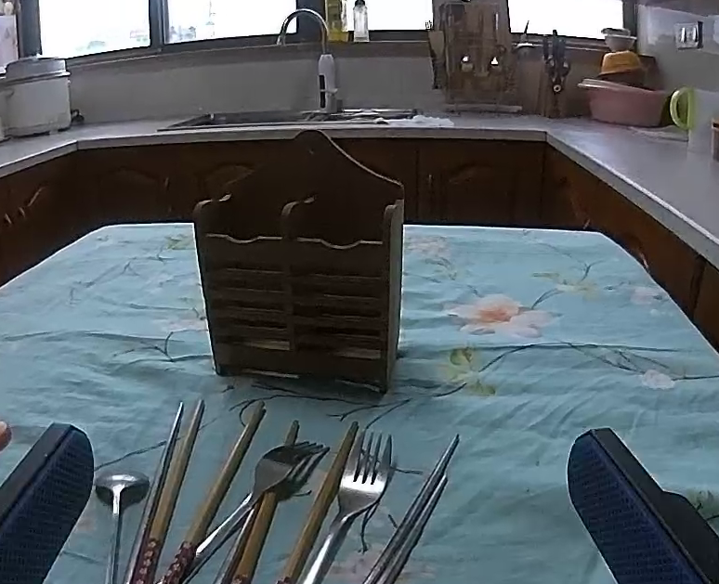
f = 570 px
How far does the camera sit from the spot at (520, 292)? No need to be exact. Answer: 59 centimetres
Find the depth of the spot at (480, 30). No need to be exact. Answer: 176 centimetres
From where this photo was taken, how far away is the spot at (299, 466)? No need to be exact. Answer: 34 centimetres
Estimate the real-world distance between the spot at (305, 569) and the spot at (638, 508). No need to be exact. Answer: 23 centimetres
Which has the larger distance to the camera, the spot at (638, 508) or the spot at (305, 569)? Answer: the spot at (305, 569)
Tell me the distance between the camera and the spot at (699, 59). No need to be exact. Answer: 152 centimetres
Depth to the spot at (626, 59), please. No need to be exact. Answer: 175 centimetres
From the spot at (299, 466), how far is the spot at (520, 292)? No need to be exact. Answer: 34 centimetres
